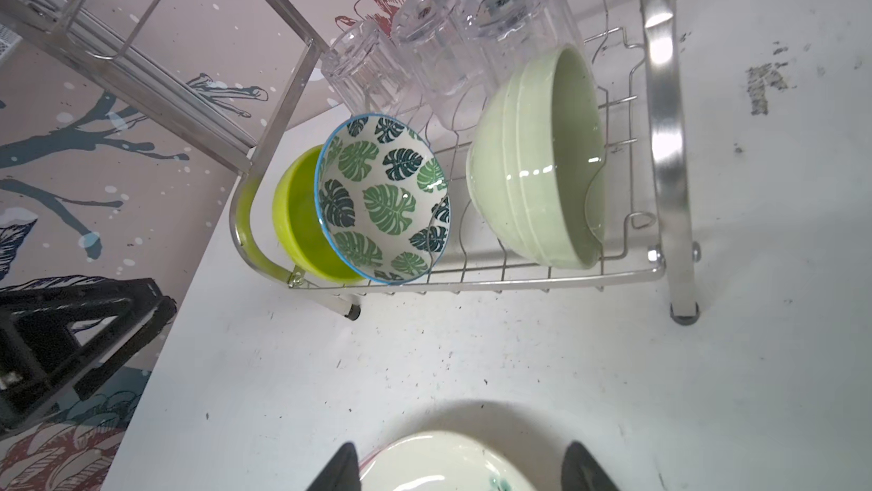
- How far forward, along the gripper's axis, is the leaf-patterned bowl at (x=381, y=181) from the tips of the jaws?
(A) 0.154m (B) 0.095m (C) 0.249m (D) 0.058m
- C
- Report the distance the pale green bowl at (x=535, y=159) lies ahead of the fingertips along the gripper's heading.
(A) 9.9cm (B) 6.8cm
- A
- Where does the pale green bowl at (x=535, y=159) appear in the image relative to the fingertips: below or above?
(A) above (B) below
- A
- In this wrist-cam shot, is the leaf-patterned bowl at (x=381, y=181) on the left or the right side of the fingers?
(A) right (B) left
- B
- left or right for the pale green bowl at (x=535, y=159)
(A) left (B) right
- B
